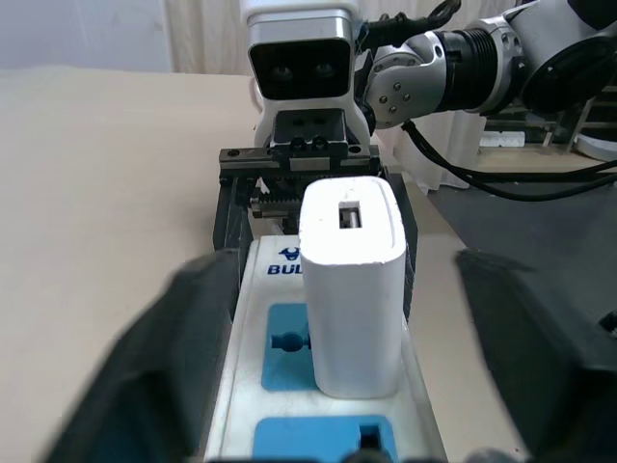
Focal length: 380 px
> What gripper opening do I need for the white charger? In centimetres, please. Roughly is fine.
2 cm
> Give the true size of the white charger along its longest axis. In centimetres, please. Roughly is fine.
6 cm
